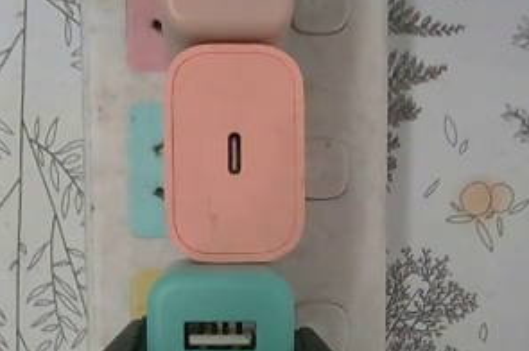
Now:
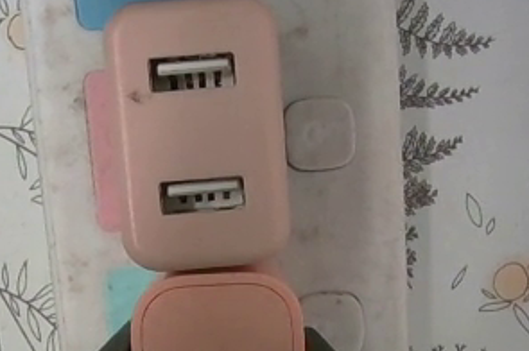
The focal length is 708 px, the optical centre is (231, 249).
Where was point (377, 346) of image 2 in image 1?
[355, 207]
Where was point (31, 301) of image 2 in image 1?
[56, 154]
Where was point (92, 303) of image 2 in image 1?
[117, 133]
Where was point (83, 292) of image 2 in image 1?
[111, 122]
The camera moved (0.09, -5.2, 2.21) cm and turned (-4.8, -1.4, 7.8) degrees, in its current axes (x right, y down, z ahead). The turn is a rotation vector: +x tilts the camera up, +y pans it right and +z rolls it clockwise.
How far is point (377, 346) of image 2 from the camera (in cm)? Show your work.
In image 1: (355, 207)
Lens distortion: small
Corrected for the turn = (355, 207) rotated by (4.8, 1.4, -7.8) degrees = (363, 129)
Parallax in y = 129 - 346 = -217 px
Pixels from centre = 129 - 249 = -120 px
Depth = (focal length * move down - pixels from centre * move ahead) / parallax = (708 * (-5.2) - (-120) * 2.21) / (-217) = (-3681.6 - (-265.2)) / (-217) = -3416.4 / (-217) = 15.7 cm
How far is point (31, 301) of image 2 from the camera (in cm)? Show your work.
In image 1: (56, 154)
Lens distortion: small
Corrected for the turn = (56, 154) rotated by (4.8, 1.4, -7.8) degrees = (57, 118)
Parallax in y = 118 - 301 = -183 px
Pixels from centre = 118 - 249 = -131 px
Depth = (focal length * move down - pixels from centre * move ahead) / parallax = (708 * (-5.2) - (-131) * 2.21) / (-183) = (-3681.6 - (-289.51)) / (-183) = -3392.09 / (-183) = 18.5 cm
